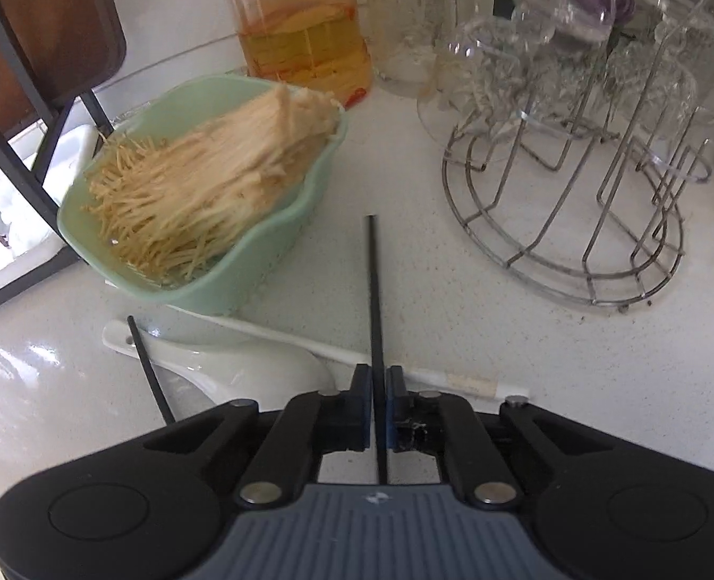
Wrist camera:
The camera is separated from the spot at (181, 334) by 0.196 meters.
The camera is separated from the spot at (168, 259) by 0.176 meters.
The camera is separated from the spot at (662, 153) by 0.236 meters.
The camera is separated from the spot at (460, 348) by 0.182 meters.
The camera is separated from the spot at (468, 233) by 0.210 meters.
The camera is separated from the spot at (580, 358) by 0.173 meters.
